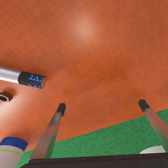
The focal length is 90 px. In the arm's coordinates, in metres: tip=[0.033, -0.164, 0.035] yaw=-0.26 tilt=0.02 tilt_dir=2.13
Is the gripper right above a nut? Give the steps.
Nut: at (5, 95)
Spot straight below the gripper: (101, 98)
Offset right in the image ≈ -0.120 m
Offset up in the image ≈ 0.016 m
Image right, in the arm's axes = (cos(yaw), sin(yaw)) = (cos(-0.26), sin(-0.26)) = (0.966, -0.257)
Image up, in the arm's axes = (-sin(yaw), cos(yaw)) = (0.257, 0.966)
Move = offset right × image right + offset up × image up = -0.120 × (0.966, -0.257) + 0.016 × (0.257, 0.966) = (-0.112, 0.046) m
Goal = tip + move = (0.033, -0.164) + (-0.112, 0.046) = (-0.079, -0.118) m
Distance to move = √((-0.112)² + 0.046²) = 0.121 m
Lined up (within 0.02 m)? 0.121 ≥ 0.02, so no
